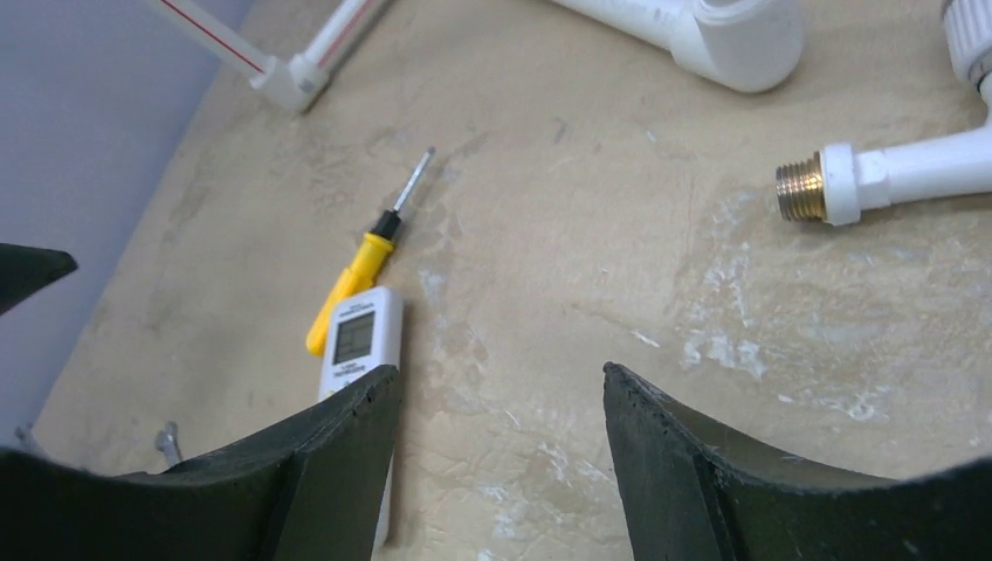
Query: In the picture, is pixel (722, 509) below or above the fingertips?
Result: below
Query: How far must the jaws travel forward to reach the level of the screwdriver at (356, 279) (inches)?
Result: ~5.1 inches
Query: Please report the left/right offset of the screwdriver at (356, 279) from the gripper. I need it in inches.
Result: 3.4 inches left
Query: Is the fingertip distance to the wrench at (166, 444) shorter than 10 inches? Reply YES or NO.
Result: NO
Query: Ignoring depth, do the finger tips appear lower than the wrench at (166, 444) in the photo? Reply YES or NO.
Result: NO
